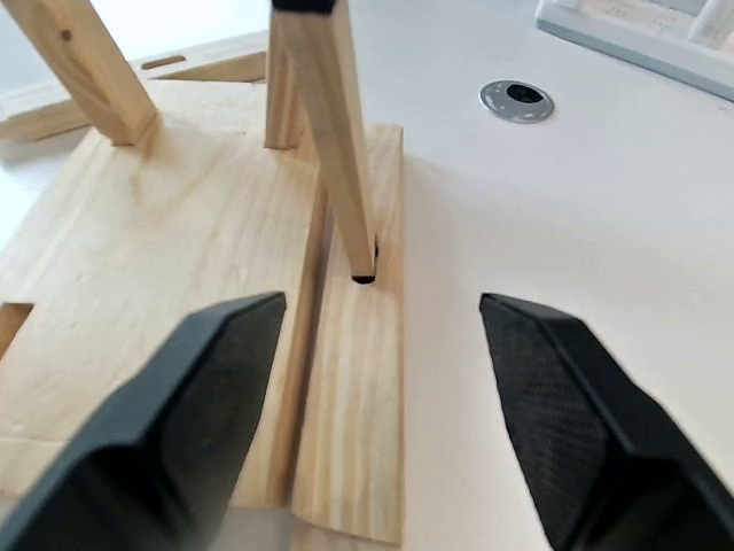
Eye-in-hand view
measured depth of point (609, 31): 325 mm
farther target (point (377, 388), point (182, 67)): Point (182, 67)
point (15, 183) z distance from camera: 203 mm
point (44, 426) depth estimate: 111 mm
